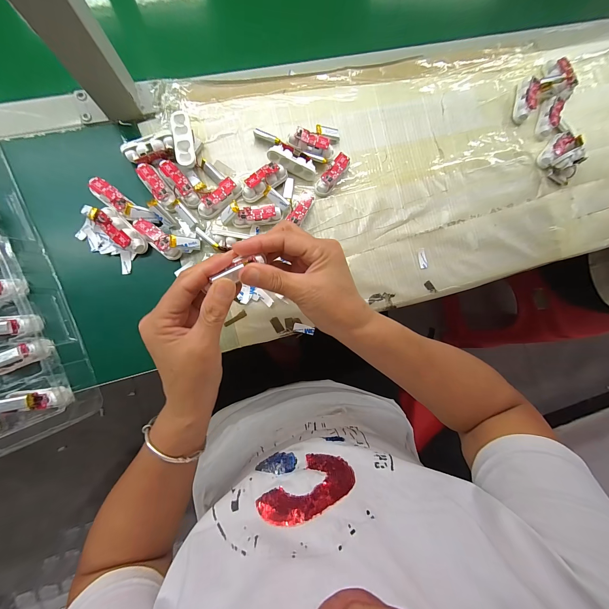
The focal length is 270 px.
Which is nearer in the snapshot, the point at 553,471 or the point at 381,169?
the point at 553,471

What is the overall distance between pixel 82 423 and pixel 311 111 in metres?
1.197

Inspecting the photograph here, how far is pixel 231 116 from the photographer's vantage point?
33.6cm

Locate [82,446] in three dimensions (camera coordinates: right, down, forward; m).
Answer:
(-0.803, 0.513, 0.960)

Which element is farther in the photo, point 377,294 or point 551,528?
point 377,294

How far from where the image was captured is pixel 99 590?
0.223 m

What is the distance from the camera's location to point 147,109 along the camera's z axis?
1.063 feet

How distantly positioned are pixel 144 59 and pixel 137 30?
0.144 feet

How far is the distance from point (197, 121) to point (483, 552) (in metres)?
0.492

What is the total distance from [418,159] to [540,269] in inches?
24.12

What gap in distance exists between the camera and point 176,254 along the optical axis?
315 millimetres

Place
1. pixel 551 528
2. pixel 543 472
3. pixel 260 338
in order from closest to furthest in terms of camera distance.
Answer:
pixel 551 528 < pixel 543 472 < pixel 260 338

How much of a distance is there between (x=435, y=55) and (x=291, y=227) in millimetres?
360

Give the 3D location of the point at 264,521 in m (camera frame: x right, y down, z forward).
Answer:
(-0.035, 0.190, 0.233)

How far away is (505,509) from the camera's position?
0.659ft

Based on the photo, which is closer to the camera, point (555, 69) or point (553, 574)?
point (553, 574)

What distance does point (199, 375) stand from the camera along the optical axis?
0.710ft

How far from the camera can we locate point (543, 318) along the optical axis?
29.23 inches

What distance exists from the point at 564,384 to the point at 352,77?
1.501 meters

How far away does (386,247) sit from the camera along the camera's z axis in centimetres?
35.4

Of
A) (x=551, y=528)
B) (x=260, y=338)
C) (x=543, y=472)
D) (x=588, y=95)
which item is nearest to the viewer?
(x=551, y=528)

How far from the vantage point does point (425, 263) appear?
14.09 inches

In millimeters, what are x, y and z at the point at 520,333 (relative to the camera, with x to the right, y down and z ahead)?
(687, 94, 847)
